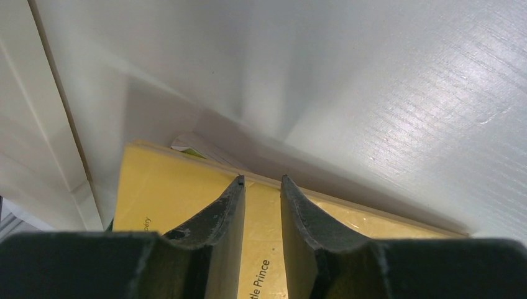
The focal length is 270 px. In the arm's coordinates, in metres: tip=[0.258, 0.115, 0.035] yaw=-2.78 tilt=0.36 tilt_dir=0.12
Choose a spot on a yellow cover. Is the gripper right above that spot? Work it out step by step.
Yellow cover: pixel (173, 182)
Going straight down, the gripper lands at: (262, 180)
Offset right in the image ≈ -0.052 m
Offset up in the image ≈ -0.008 m
Image right, in the arm's axes = (cos(yaw), sin(yaw)) = (cos(-2.78), sin(-2.78)) = (-0.935, -0.354)
Image up, in the arm's axes = (-sin(yaw), cos(yaw)) = (0.354, -0.935)
Move = offset right × image right + offset up × image up = -0.052 × (-0.935, -0.354) + (-0.008) × (0.354, -0.935) = (0.046, 0.026) m
New position = tip + move = (0.258, 0.115) + (0.046, 0.026) = (0.304, 0.141) m
Length of the move = √(0.046² + 0.026²) = 0.053 m
Lined up (within 0.02 m)? 0.053 ≥ 0.02, so no
